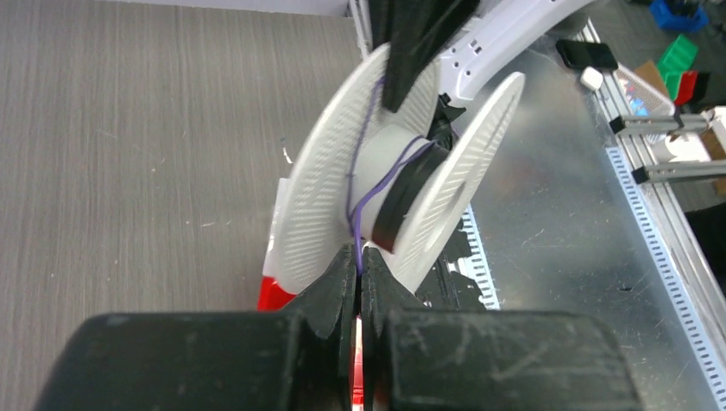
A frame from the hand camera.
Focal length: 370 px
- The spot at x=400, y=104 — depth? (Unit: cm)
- It's roughly 22.4 cm from the lens.
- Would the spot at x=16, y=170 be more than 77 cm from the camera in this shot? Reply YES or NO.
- NO.
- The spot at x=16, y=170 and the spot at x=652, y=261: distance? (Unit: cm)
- It's about 97.9 cm.
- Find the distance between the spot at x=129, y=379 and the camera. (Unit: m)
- 0.031 m from the camera.
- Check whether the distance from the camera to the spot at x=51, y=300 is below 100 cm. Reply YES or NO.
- YES.
